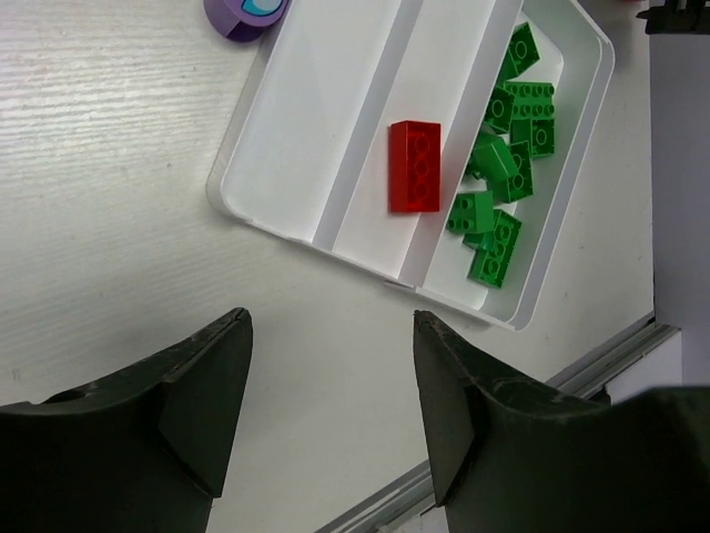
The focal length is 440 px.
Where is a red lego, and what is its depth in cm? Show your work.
Position in the image: (415, 141)
Edges: (415, 121), (415, 212)
Apparent size = 212 - 121 = 91 px
Actual size ≈ 6.4 cm
Distance from the camera = focal length × actual size / apparent size = 440 × 6.4 / 91 = 30.9 cm
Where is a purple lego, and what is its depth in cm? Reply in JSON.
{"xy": [240, 21], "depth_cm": 23.5}
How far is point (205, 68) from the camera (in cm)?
25.5
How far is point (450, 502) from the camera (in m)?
0.10
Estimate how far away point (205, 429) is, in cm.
10.3
